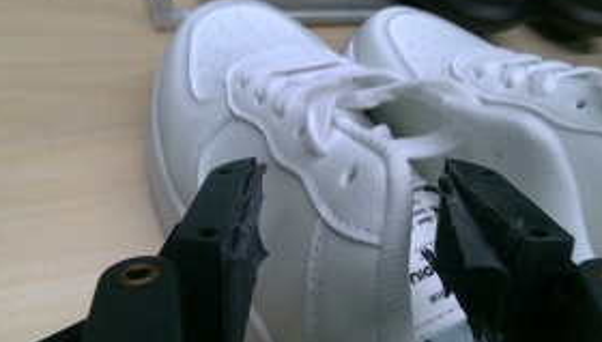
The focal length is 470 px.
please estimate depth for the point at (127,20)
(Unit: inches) 12.2 in
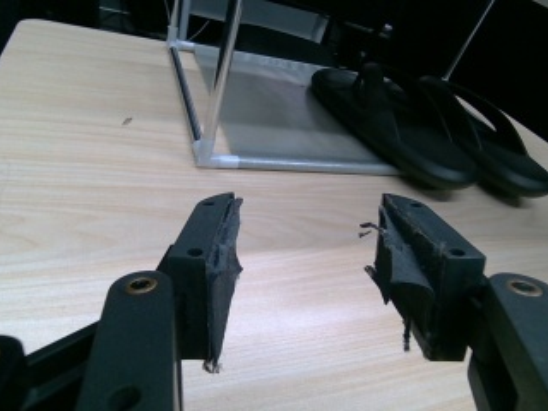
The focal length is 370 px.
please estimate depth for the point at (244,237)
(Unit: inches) 10.4 in
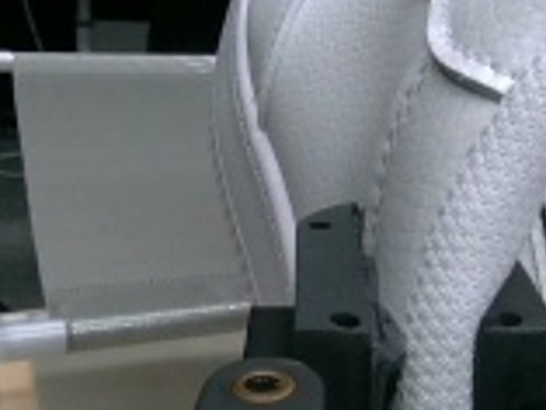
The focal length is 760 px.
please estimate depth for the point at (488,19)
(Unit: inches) 3.6 in
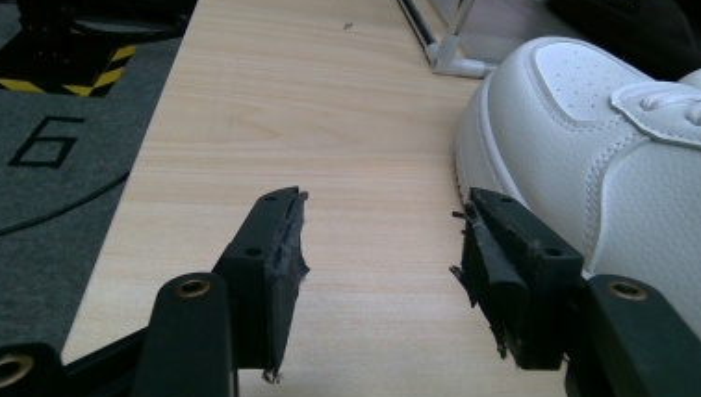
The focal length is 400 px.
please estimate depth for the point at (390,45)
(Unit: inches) 11.8 in
